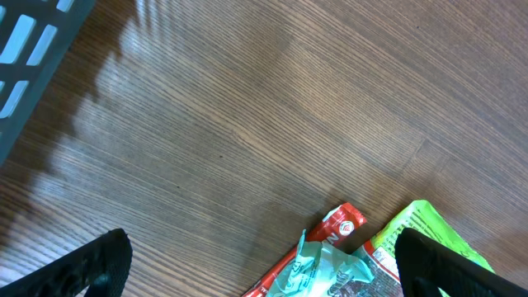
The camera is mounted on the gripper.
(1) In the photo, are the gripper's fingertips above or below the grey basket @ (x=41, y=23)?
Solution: In the photo, the gripper's fingertips are below the grey basket @ (x=41, y=23).
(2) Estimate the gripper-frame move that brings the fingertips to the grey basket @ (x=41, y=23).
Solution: Move 4.7 inches to the left, 2.8 inches up and 3.4 inches forward.
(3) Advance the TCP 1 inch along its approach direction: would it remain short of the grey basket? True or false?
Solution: true
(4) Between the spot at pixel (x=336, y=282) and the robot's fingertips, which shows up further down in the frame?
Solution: The spot at pixel (x=336, y=282) is further down in the frame.
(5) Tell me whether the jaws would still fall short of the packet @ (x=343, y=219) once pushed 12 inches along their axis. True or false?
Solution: false
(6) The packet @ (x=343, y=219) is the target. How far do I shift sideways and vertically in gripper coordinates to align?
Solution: To center the packet @ (x=343, y=219) on the tool axis, the gripper moves 2.9 inches to the right and 3.8 inches down.
